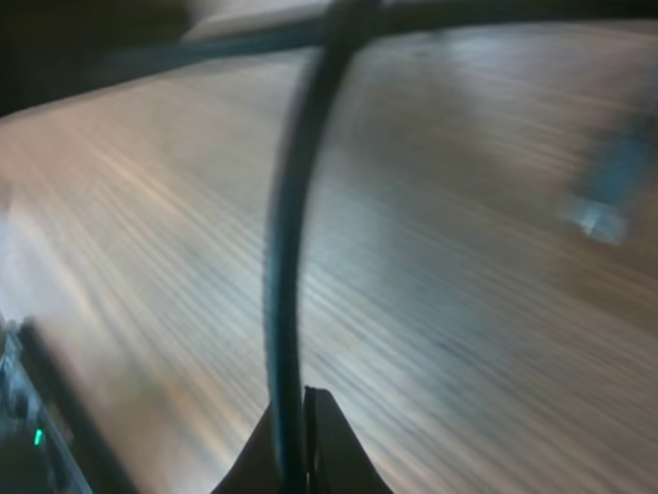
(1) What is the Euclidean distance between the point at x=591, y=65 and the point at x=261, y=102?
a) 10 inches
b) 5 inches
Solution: b) 5 inches
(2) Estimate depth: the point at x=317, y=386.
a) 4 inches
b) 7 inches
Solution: b) 7 inches
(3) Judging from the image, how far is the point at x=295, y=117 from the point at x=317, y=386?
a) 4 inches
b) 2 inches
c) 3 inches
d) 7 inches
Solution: a) 4 inches
